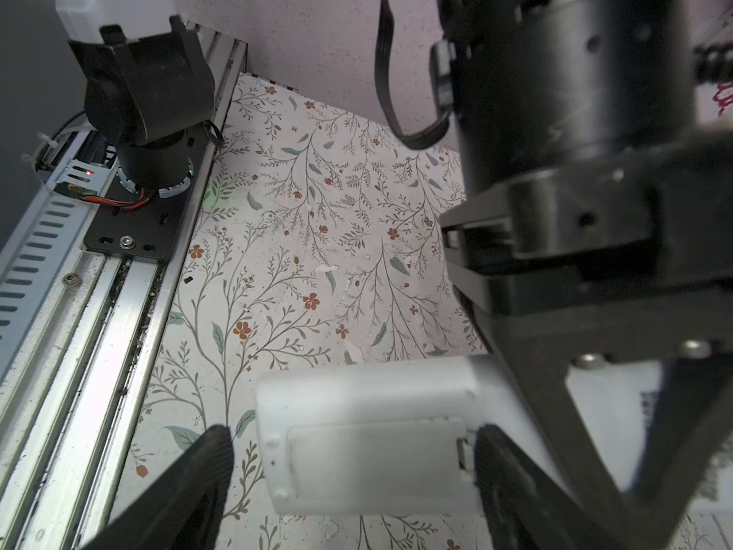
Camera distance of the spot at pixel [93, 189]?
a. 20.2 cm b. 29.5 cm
b
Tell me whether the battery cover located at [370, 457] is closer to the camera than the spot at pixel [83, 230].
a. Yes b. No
a
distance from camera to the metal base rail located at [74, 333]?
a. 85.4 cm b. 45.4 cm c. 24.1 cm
c
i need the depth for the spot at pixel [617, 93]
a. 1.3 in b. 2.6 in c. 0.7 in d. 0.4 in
b
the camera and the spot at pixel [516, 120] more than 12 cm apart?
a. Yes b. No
b
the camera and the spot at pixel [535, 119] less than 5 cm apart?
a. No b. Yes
a
